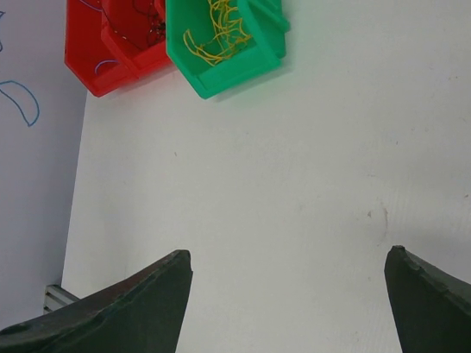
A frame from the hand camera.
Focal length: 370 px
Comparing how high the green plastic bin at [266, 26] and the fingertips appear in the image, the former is higher.
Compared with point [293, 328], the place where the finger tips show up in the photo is higher.
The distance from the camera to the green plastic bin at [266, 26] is 15.3 inches.
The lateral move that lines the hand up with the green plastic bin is 0.7 inches to the left.
